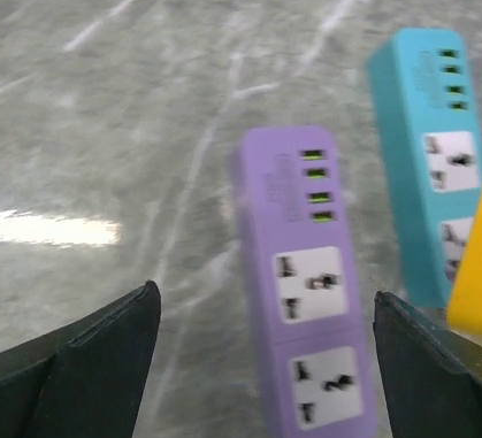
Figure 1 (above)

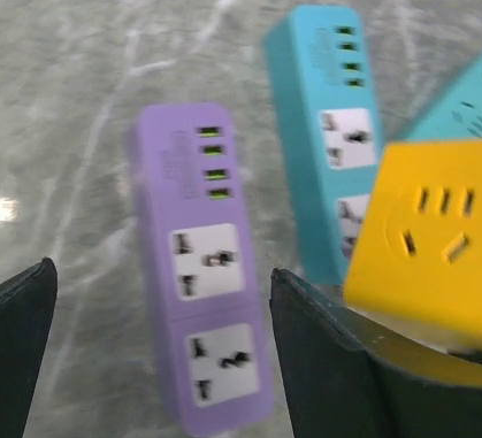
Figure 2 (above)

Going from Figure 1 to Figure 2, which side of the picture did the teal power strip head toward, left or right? left
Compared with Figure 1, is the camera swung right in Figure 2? yes
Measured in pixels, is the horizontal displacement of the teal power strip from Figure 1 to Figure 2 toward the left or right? left
